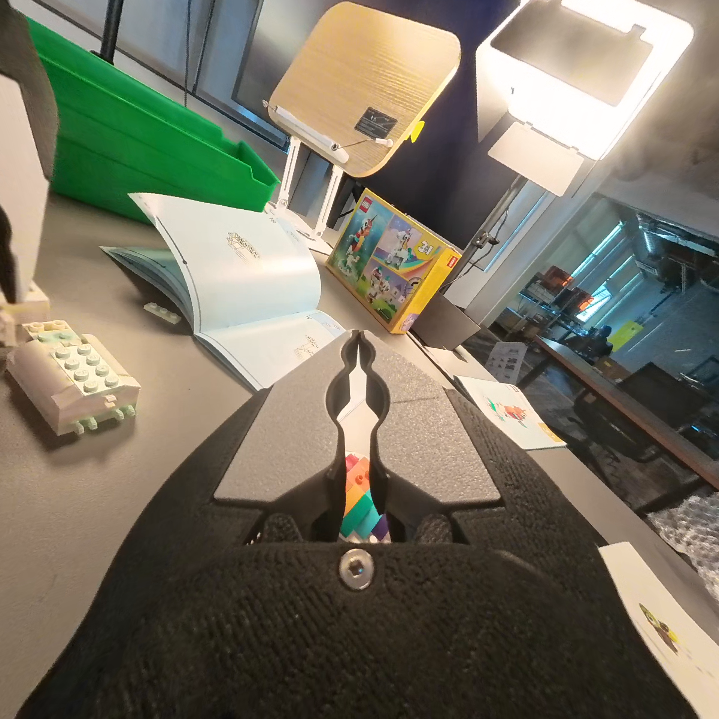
Of the loose pale green plate at x=162, y=313 and the book stand at x=366, y=85, the more remote from the camera is the book stand.
Along the camera's viewing axis, the leaflet at x=509, y=412 is 0.45 m out.
Measured from the camera, the open instruction booklet at x=241, y=264 is 0.27 m away.
The camera's distance to point x=440, y=69 comes out to 0.44 m.
Between point x=280, y=195 and point x=556, y=232, the one lying at greater depth is point x=556, y=232.
Point x=94, y=43 appears at a camera distance of 1.80 m.
As far as I can tell, point x=459, y=481 is 0.07 m from the camera.
Of point x=500, y=166 and point x=485, y=249, the lower depth value goes to point x=500, y=166.
